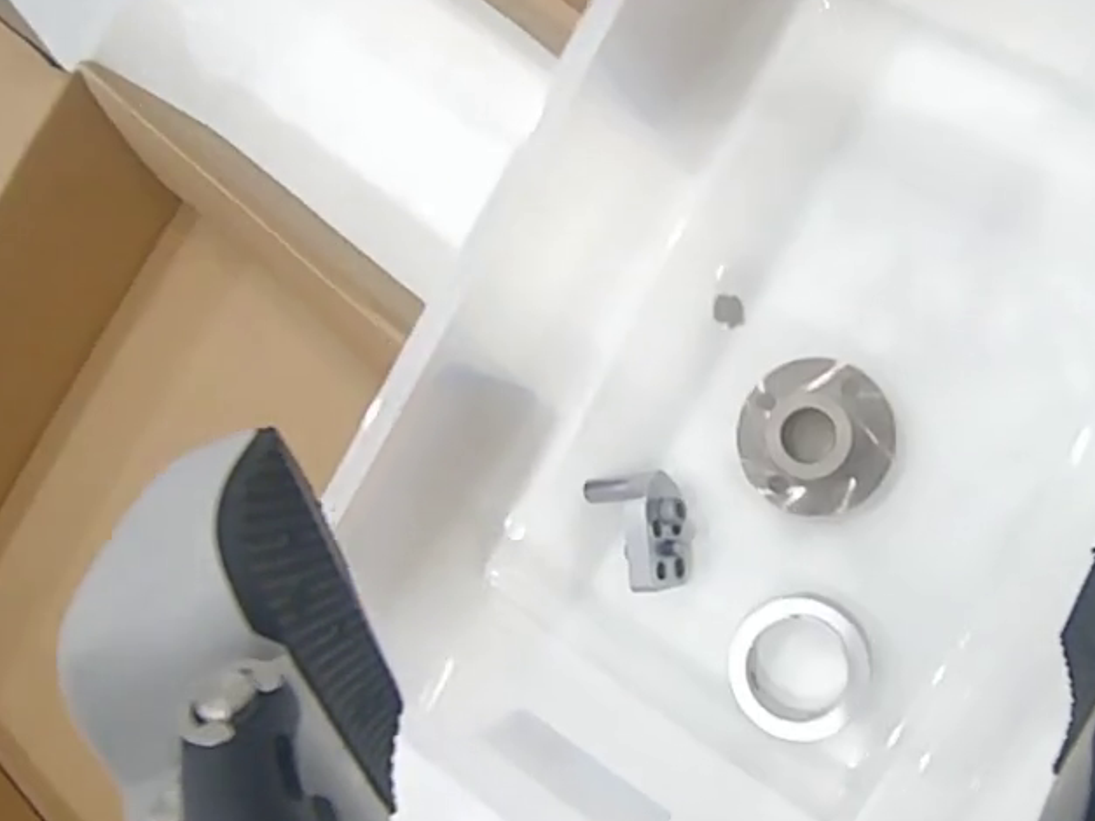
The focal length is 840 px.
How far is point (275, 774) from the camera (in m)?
0.079
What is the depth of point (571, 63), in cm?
23.9
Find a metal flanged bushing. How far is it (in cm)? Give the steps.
Pixel: (814, 439)
Opposite edges: (736, 436), (895, 436)
Size in pixels = 895 - 736 = 159 px
Actual size ≈ 5.5 cm
Distance from the camera = focal length × actual size / size in pixels = 840 × 5.5 / 159 = 29.1 cm
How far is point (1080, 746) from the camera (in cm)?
8.6
